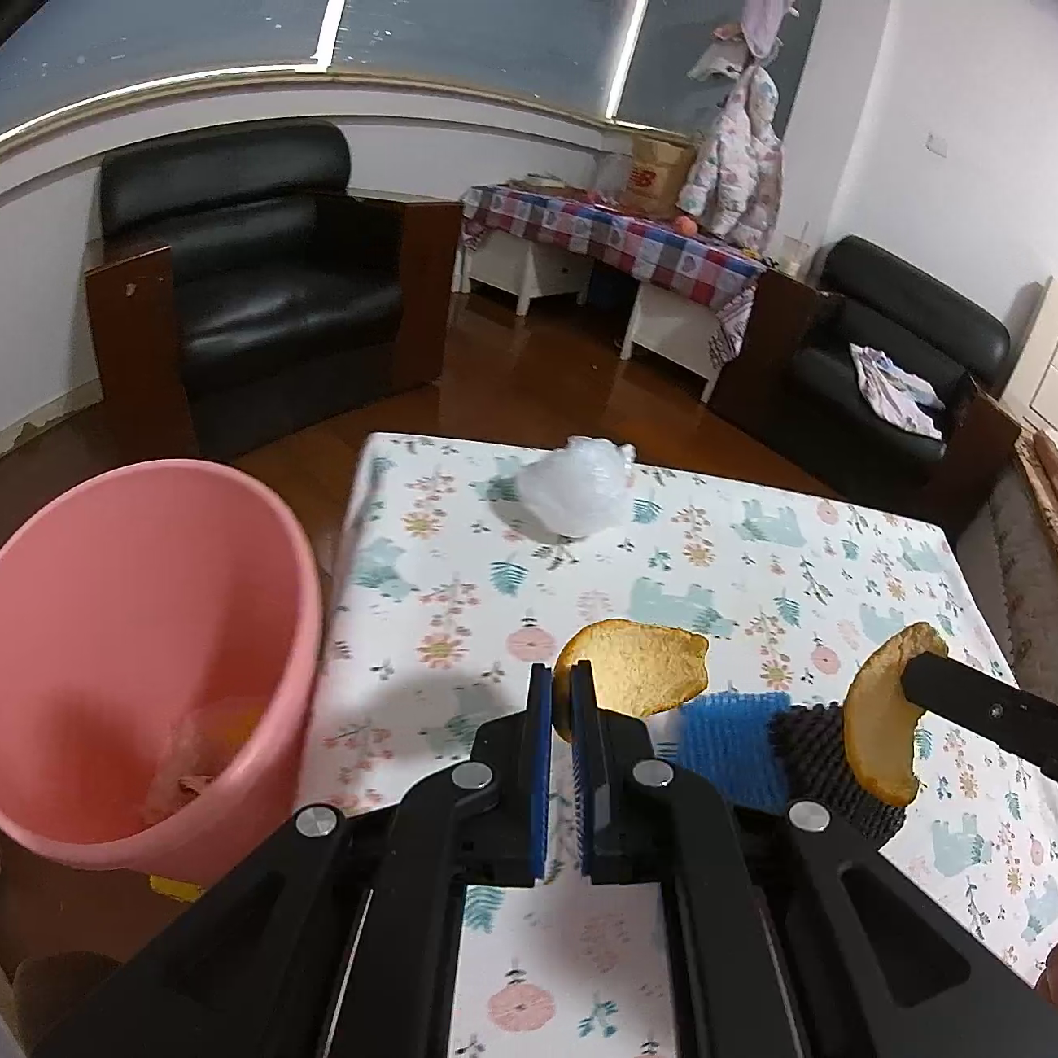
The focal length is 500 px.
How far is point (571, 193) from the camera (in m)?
1.789
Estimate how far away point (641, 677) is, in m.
0.146
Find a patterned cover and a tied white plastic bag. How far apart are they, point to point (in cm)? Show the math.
Patterned cover: at (450, 601), depth ≈ 24.9 cm
Tied white plastic bag: at (576, 490), depth ≈ 27.0 cm
Gap in the image plane ≈ 8.7 cm
Depth gap = 27.0 − 24.9 = 2.1 cm
Distance = √(gap in the image plane² + depth gap²) = √(8.7² + 2.1²) = 8.9 cm
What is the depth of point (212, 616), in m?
0.281
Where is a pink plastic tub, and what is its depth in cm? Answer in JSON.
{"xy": [151, 608], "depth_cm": 25.1}
